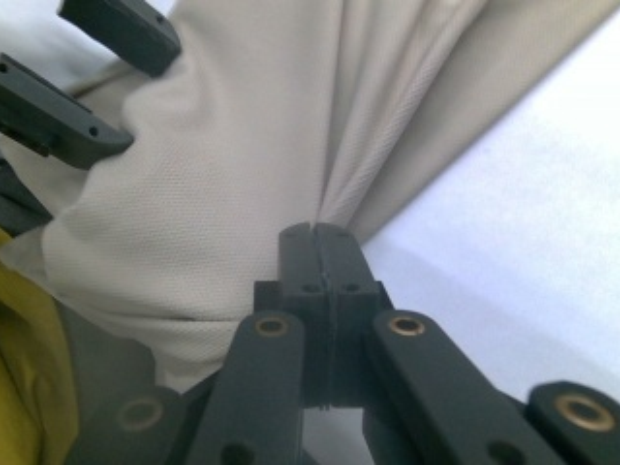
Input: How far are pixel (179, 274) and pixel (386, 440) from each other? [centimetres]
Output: 5.7
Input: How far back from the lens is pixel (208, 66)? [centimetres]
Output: 14.1
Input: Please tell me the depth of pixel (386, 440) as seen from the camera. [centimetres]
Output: 6.8
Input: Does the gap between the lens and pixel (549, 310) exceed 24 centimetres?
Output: no
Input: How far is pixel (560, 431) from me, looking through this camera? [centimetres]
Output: 5.2
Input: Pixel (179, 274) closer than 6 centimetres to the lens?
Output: no
